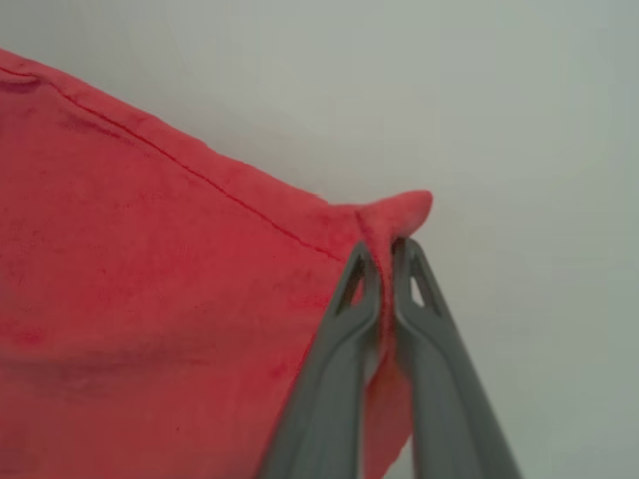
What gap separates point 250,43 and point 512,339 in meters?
0.26

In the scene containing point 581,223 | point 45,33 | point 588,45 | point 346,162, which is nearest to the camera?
point 588,45

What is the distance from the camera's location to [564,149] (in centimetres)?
21.5

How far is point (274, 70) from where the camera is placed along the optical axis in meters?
0.26

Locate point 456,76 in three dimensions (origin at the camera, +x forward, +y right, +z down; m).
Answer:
(0.220, 0.074, -0.088)

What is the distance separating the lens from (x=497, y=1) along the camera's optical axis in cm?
19.8

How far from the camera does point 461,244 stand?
0.876 ft

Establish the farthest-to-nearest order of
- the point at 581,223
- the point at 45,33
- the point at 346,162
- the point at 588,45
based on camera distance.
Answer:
the point at 45,33 > the point at 346,162 > the point at 581,223 > the point at 588,45

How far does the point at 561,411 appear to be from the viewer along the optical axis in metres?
0.30

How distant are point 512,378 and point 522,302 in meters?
0.07

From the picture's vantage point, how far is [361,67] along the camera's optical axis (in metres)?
0.24

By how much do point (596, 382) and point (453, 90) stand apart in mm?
225

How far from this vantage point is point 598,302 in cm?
24.8

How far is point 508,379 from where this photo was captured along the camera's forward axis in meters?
0.31

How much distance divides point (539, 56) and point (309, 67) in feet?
0.42

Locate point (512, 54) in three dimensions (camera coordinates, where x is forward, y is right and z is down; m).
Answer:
(0.204, 0.098, -0.095)

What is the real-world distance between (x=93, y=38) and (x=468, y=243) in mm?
287

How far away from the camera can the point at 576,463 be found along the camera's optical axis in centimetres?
32.1

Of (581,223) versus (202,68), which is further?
(202,68)

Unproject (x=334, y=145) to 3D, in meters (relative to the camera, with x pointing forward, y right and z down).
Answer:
(0.270, 0.009, -0.060)

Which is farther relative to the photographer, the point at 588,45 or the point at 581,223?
the point at 581,223

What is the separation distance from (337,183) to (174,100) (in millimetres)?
126

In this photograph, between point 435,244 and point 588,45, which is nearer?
point 588,45
